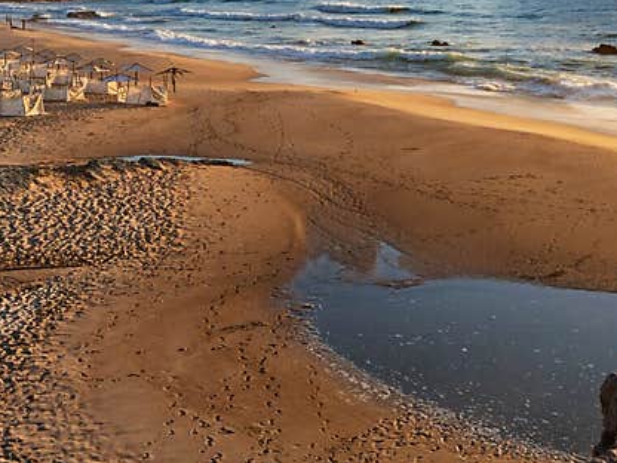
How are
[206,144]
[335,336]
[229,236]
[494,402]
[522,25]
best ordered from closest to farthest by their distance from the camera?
[494,402] < [335,336] < [229,236] < [206,144] < [522,25]

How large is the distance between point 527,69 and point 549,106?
31.7 ft

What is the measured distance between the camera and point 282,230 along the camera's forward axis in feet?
41.9

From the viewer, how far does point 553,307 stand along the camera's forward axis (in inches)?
382

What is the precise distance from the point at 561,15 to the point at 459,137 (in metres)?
58.1

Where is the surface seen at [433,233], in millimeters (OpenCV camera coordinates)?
(1940, 40, 12452)

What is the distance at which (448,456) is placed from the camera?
6838mm

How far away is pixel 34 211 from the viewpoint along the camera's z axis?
13.3 m

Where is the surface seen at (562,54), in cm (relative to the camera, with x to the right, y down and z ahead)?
(1297, -903, 3940)

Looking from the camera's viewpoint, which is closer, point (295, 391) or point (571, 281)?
point (295, 391)

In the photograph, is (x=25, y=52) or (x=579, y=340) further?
(x=25, y=52)

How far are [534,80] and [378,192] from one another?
1690cm

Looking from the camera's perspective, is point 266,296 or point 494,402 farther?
point 266,296

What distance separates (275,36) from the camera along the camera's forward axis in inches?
2118

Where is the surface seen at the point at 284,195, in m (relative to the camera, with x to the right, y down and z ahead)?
(-0.41, -0.66, 14.57)

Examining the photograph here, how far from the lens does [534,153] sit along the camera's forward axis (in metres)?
16.2

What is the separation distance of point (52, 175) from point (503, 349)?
925cm

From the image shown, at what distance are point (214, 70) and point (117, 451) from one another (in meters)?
26.7

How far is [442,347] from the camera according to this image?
8882 millimetres

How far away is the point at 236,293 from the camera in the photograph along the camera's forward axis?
10487 mm

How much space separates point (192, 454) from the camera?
6999mm

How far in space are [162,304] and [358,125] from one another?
10.7 m

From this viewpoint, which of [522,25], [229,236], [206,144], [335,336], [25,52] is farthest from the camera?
[522,25]
